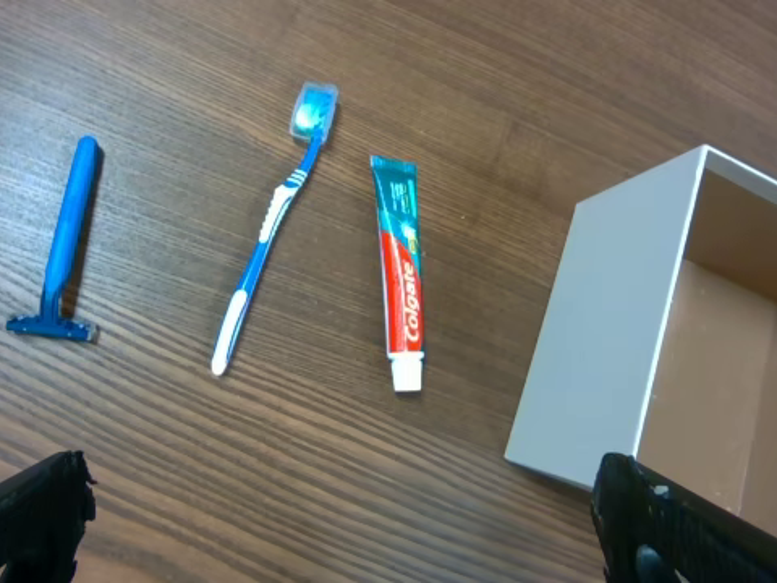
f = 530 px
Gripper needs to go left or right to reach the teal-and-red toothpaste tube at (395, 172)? The teal-and-red toothpaste tube at (395, 172) is positioned to the gripper's right.
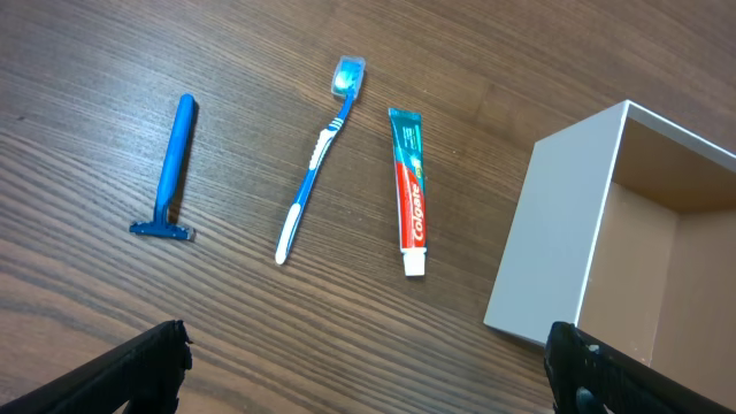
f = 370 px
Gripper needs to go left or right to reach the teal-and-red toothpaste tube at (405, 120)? The teal-and-red toothpaste tube at (405, 120) is positioned to the gripper's right.
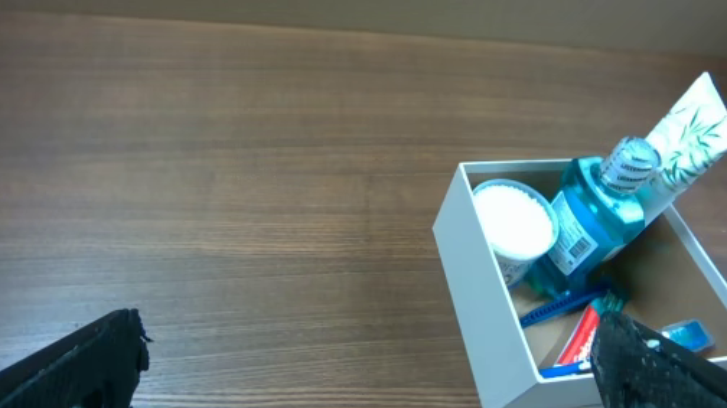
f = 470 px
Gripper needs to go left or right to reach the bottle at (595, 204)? The bottle at (595, 204) is positioned to the gripper's right.
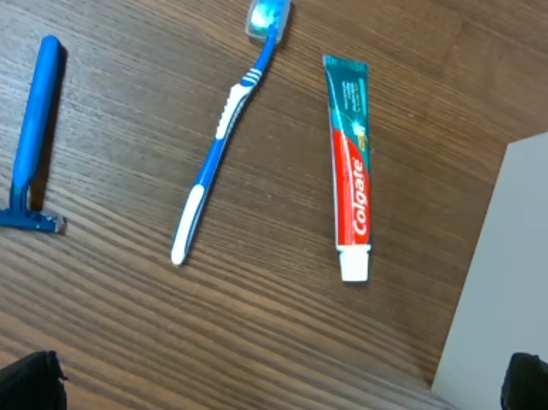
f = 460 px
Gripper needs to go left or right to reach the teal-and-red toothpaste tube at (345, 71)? The teal-and-red toothpaste tube at (345, 71) is positioned to the gripper's right.
